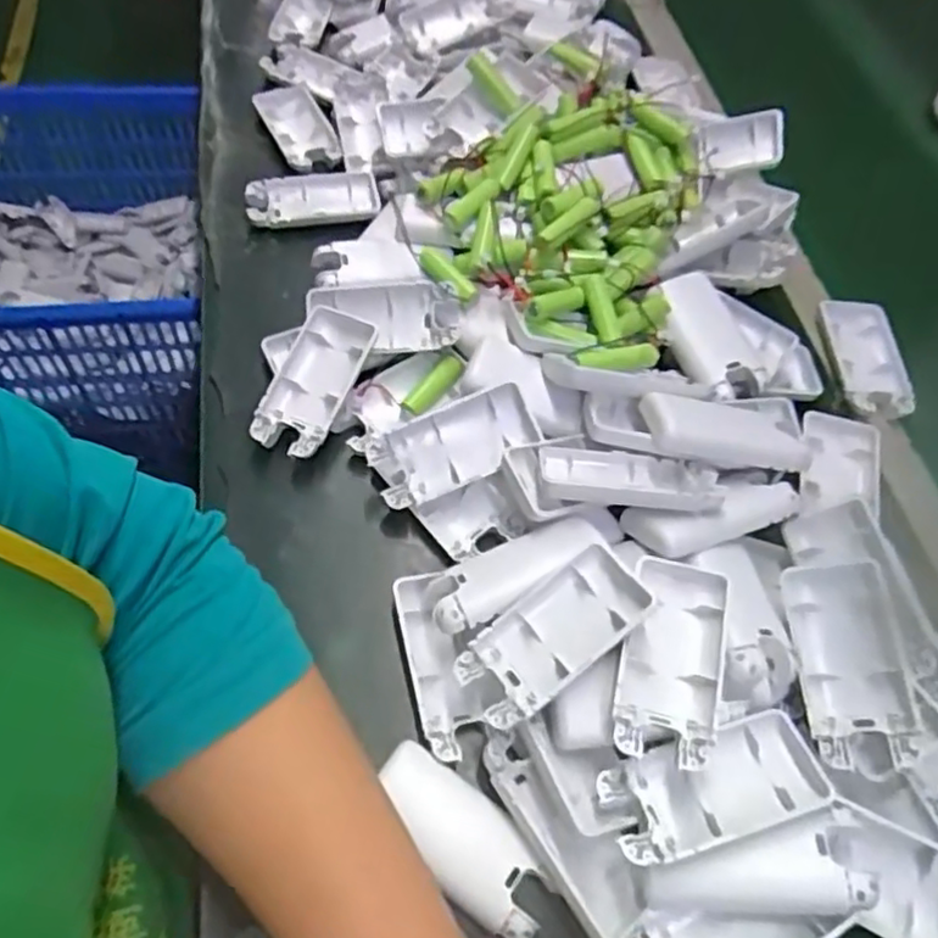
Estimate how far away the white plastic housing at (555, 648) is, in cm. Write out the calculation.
Edge pixels: (484, 716), (642, 583)
Physical size ≈ 9.8 cm
Apparent size = √((642 − 484)² + (716 − 583)²) = 207 px
Focal length ≈ 760 px
Distance from the camera = focal length × physical size ÷ apparent size = 760 × 9.8 ÷ 207 = 36.0 cm
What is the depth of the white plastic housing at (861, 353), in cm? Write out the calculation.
Edge pixels: (847, 301), (888, 420)
Physical size ≈ 8.4 cm
Apparent size = √((888 − 847)² + (420 − 301)²) = 126 px
Distance from the camera = focal length × physical size ÷ apparent size = 760 × 8.4 ÷ 126 = 50.7 cm
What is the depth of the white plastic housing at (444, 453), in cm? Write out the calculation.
Edge pixels: (382, 478), (529, 412)
Physical size ≈ 9.2 cm
Apparent size = √((529 − 382)² + (478 − 412)²) = 161 px
Distance from the camera = focal length × physical size ÷ apparent size = 760 × 9.2 ÷ 161 = 43.4 cm
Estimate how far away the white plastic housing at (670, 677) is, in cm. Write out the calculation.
Edge pixels: (668, 559), (640, 756)
Physical size ≈ 9.4 cm
Apparent size = √((668 − 640)² + (756 − 559)²) = 199 px
Distance from the camera = focal length × physical size ÷ apparent size = 760 × 9.4 ÷ 199 = 35.9 cm
